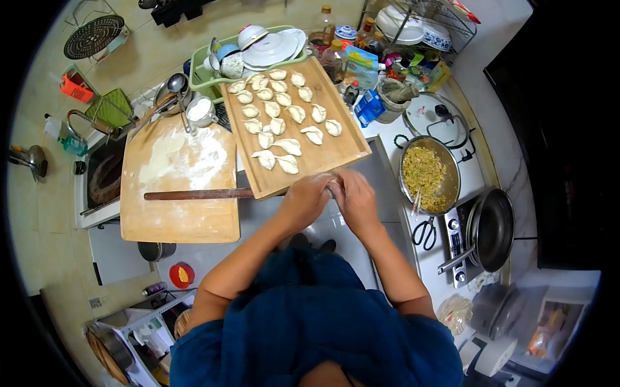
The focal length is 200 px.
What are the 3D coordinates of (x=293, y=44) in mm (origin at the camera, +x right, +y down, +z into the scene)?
(-59, -494, 578)

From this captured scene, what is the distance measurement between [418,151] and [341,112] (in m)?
0.325

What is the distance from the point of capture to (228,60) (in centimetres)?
58.0

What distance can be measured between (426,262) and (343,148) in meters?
0.535

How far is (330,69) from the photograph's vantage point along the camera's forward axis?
56.8 centimetres

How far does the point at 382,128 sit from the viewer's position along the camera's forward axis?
0.713m

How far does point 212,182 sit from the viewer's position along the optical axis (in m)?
0.623

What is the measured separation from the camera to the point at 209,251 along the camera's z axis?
1.402m

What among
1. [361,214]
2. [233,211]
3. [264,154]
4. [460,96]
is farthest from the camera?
[460,96]

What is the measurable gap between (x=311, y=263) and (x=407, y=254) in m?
0.474

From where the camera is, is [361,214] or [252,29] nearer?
[361,214]

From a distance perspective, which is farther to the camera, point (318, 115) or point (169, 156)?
point (169, 156)

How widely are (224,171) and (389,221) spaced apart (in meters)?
0.667

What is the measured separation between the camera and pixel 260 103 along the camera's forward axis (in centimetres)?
54.2

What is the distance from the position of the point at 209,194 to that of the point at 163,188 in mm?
222

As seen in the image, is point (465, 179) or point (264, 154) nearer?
point (264, 154)

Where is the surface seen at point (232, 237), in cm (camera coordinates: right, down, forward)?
(-25.6, 17.9, 59.9)

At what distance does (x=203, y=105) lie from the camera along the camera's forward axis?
0.601 m

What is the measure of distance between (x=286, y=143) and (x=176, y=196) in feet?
1.467

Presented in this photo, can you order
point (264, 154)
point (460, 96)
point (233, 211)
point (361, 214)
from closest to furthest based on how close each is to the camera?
point (361, 214)
point (264, 154)
point (233, 211)
point (460, 96)

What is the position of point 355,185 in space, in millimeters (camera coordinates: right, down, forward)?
(76, 4, 326)

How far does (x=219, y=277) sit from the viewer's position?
30.2 centimetres

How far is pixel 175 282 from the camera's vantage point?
110.8 cm
